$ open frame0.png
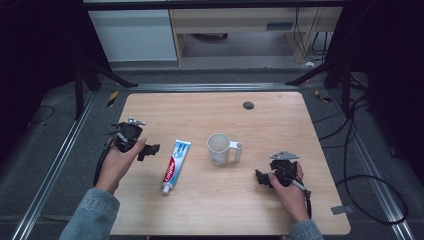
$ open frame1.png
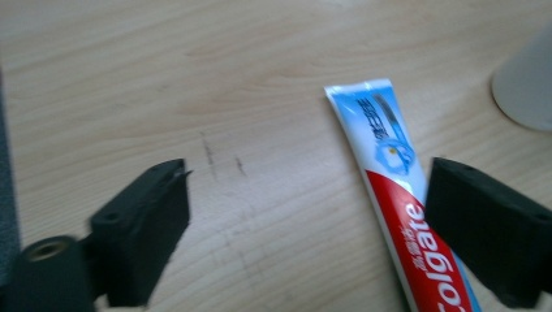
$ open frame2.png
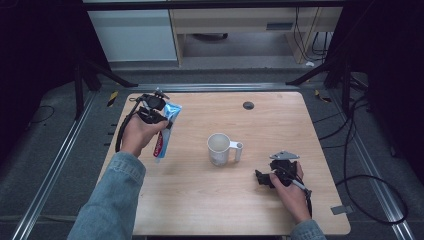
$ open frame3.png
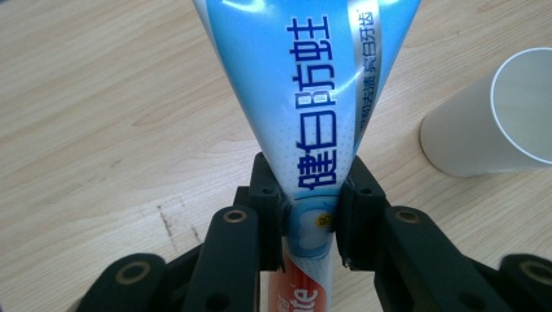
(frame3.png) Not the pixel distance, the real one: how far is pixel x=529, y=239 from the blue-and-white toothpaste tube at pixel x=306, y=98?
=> The distance of pixel x=529, y=239 from the blue-and-white toothpaste tube at pixel x=306, y=98 is about 29.3 cm.
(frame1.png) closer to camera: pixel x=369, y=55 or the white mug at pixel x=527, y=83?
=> For pixel x=369, y=55 versus the white mug at pixel x=527, y=83, closer to the camera is the white mug at pixel x=527, y=83.
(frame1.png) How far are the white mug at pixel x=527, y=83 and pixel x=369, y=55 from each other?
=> A straight line from the white mug at pixel x=527, y=83 to pixel x=369, y=55 would be 11.6 cm long.
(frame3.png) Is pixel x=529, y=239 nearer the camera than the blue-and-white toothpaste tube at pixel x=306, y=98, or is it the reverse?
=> Looking at pixel x=529, y=239 and the blue-and-white toothpaste tube at pixel x=306, y=98, what sits nearer the lens is the blue-and-white toothpaste tube at pixel x=306, y=98.
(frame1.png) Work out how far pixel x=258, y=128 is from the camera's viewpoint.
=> Pixel x=258, y=128 is at a depth of 23.0 cm.
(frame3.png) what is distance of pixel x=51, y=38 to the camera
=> Along the camera's viewing axis, pixel x=51, y=38 is 28.2 cm out.
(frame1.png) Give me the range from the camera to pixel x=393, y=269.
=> Pixel x=393, y=269 sits 19.7 cm from the camera.
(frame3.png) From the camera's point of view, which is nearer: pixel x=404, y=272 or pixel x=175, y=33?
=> Of pixel x=175, y=33 and pixel x=404, y=272, the one nearer the lens is pixel x=404, y=272.
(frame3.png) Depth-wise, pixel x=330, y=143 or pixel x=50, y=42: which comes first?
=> Of pixel x=330, y=143 and pixel x=50, y=42, the shallower in depth is pixel x=330, y=143.
